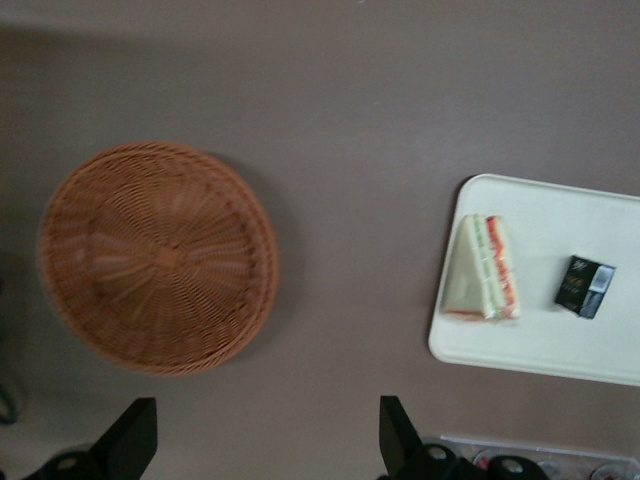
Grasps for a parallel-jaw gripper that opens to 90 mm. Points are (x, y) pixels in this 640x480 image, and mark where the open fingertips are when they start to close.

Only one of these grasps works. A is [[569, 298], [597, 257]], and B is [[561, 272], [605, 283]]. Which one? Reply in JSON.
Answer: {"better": "B", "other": "finger_hits_object"}

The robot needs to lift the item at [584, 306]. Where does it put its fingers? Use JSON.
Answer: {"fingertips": [[567, 314], [588, 254]]}

